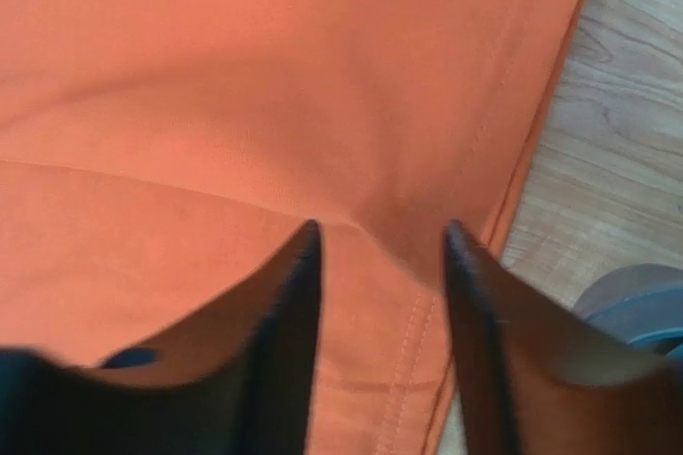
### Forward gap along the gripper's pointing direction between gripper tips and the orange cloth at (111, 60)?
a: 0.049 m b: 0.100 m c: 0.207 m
b

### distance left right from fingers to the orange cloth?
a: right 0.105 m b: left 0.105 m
b

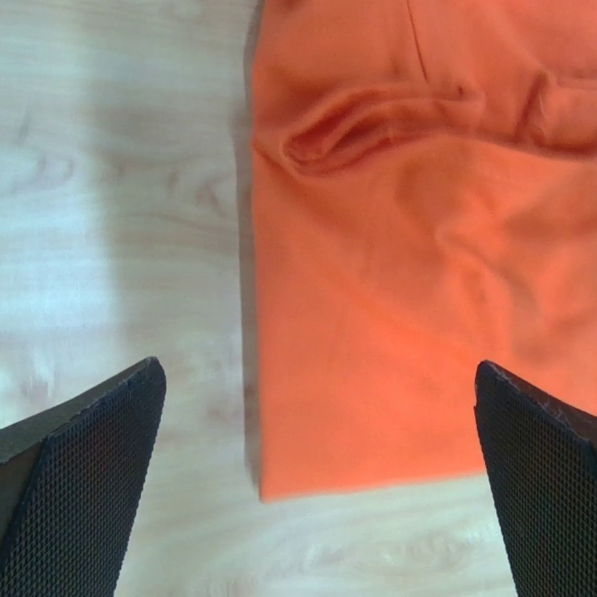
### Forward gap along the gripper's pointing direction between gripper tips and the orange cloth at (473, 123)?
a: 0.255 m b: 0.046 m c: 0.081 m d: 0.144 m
d

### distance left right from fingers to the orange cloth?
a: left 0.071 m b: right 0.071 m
b

